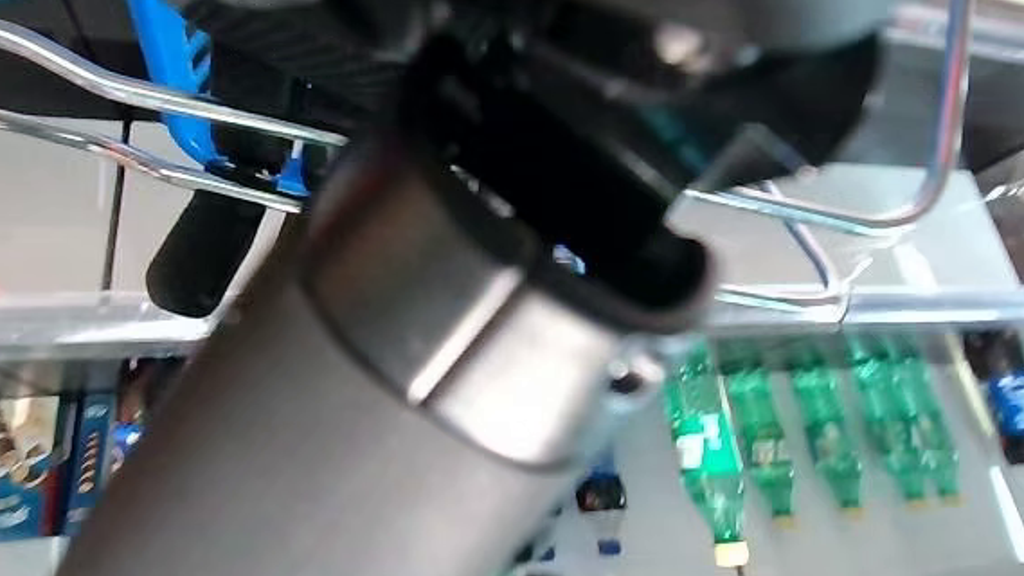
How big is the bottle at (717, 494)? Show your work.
True size ≈ 18.5 cm
Edges: (685, 364), (735, 566)
Size in the image = sqrt((735 - 685)^2 + (566 - 364)^2) = 208 px
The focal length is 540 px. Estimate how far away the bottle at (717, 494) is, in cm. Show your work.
Depth = focal length * true size / size in the image = 540 * 18.5 / 208 = 48.0 cm
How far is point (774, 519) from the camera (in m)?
0.715
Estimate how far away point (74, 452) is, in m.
0.544
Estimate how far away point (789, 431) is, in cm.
76.7
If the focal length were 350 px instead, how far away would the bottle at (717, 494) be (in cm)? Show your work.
Depth = focal length * true size / size in the image = 350 * 18.5 / 208 = 31.1 cm
